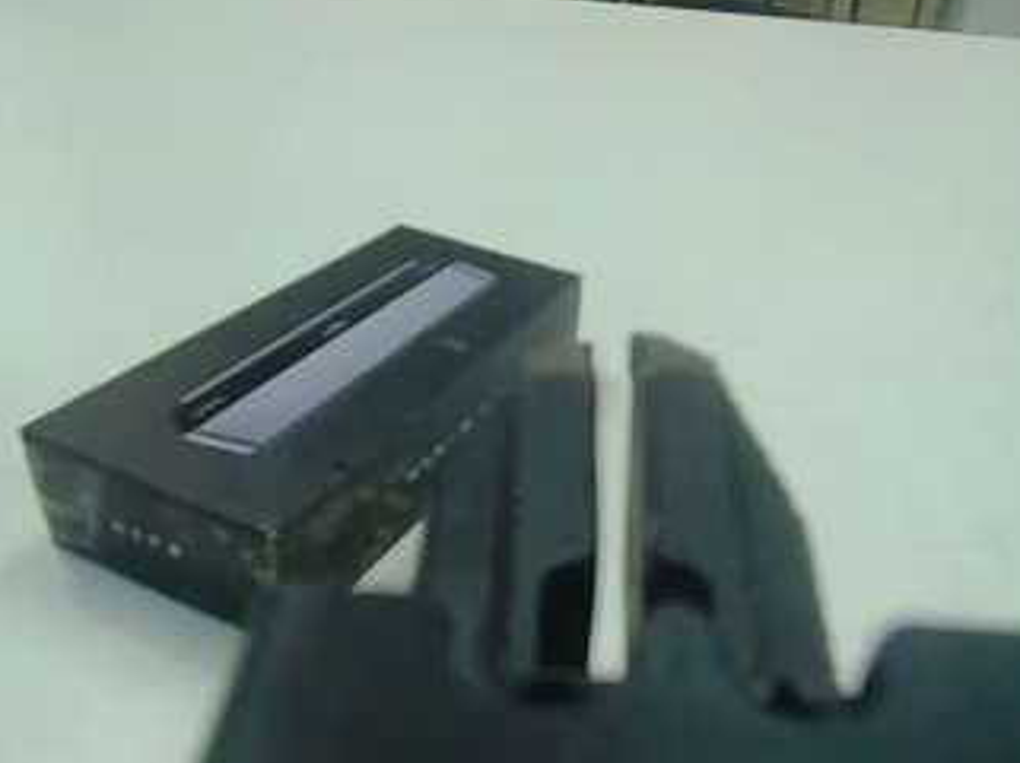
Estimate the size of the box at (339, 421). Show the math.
Actual size ≈ 12.1 cm
Opposite edges: (87, 555), (576, 296)
Size in the image = √((576 − 87)² + (555 − 296)²) = 553 px
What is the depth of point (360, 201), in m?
0.324
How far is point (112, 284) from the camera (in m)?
0.262
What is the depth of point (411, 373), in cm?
19.2
